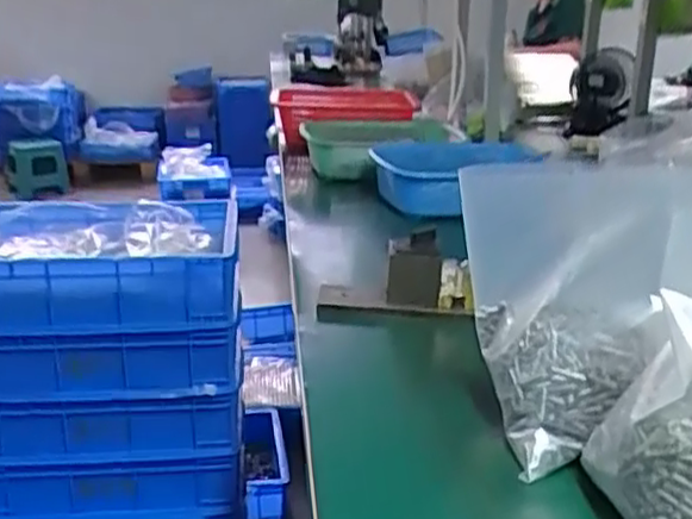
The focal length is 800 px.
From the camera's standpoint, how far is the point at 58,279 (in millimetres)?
1053

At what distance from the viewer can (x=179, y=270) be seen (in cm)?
106.4

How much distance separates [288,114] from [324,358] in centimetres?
84.0

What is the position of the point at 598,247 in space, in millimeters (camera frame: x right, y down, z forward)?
(176, -9, 562)

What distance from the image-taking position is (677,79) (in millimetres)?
1966

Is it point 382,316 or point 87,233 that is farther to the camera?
point 87,233

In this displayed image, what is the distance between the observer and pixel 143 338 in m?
1.096

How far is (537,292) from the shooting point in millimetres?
597

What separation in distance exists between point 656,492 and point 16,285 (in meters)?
0.870

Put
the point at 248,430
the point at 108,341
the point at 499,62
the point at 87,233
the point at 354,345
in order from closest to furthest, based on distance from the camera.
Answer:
1. the point at 354,345
2. the point at 108,341
3. the point at 87,233
4. the point at 499,62
5. the point at 248,430

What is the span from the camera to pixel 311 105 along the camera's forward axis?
1.486m

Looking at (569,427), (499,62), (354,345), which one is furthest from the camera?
(499,62)

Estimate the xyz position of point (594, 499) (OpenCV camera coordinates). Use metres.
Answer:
(0.173, 0.167, 0.561)

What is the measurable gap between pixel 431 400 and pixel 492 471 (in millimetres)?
203

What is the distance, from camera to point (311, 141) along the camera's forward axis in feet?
4.449

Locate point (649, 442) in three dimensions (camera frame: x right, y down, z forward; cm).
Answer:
(17.9, 10.8, 47.6)

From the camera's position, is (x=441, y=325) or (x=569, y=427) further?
(x=441, y=325)

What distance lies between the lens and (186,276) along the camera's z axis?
3.501 feet

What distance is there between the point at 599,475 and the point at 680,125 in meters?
0.943

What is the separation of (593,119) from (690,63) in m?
0.496

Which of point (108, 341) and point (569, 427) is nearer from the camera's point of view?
point (569, 427)

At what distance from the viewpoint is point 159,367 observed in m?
1.117

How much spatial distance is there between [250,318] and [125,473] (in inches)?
48.78
